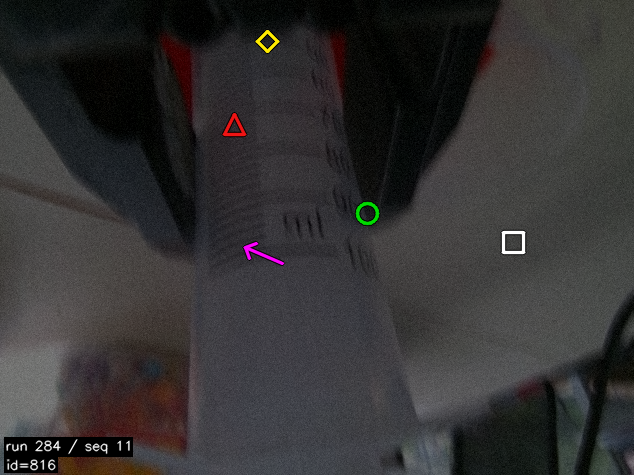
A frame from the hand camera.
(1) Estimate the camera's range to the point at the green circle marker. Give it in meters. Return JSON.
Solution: {"estimate_m": 0.084}
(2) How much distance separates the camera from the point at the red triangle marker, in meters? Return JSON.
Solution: {"estimate_m": 0.085}
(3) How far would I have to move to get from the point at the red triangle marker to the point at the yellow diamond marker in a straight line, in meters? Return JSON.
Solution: {"estimate_m": 0.022}
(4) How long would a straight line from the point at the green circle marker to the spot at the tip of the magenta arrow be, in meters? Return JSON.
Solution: {"estimate_m": 0.025}
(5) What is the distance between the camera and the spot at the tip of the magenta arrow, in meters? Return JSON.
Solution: {"estimate_m": 0.071}
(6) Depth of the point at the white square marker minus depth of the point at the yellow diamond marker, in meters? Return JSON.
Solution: {"estimate_m": 0.235}
